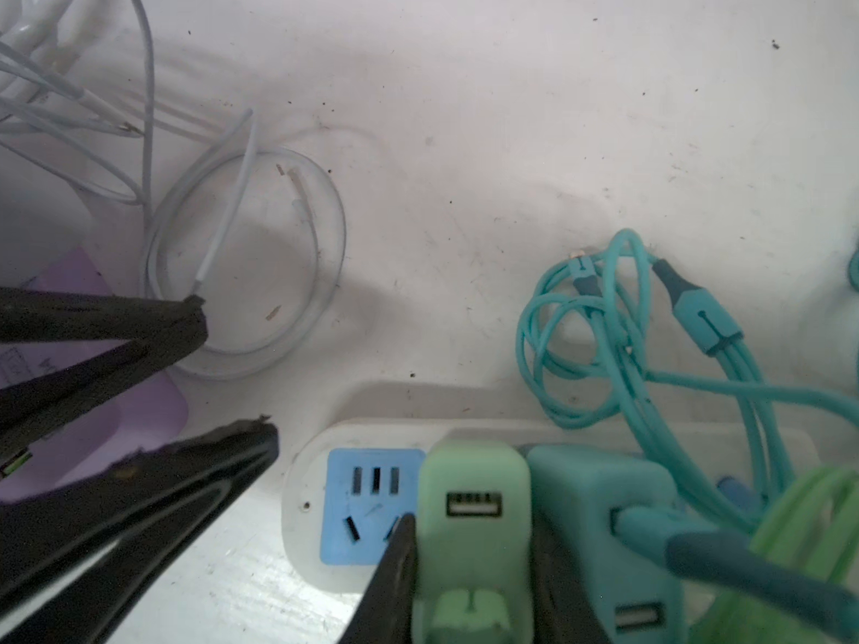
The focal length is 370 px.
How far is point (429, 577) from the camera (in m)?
0.08
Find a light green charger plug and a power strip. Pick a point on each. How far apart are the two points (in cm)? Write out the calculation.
Light green charger plug: pixel (472, 602), depth ≈ 6.7 cm
Power strip: pixel (360, 431), depth ≈ 13.0 cm
Difference in the image plane ≈ 4.1 cm
Depth difference = 13.0 − 6.7 = 6.3 cm
Straight-line distance = √(difference in the image plane² + depth difference²) = √(4.1² + 6.3²) = 7.5 cm
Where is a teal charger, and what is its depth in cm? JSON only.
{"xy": [589, 482], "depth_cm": 8.2}
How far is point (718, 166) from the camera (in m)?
0.19
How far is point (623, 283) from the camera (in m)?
0.17
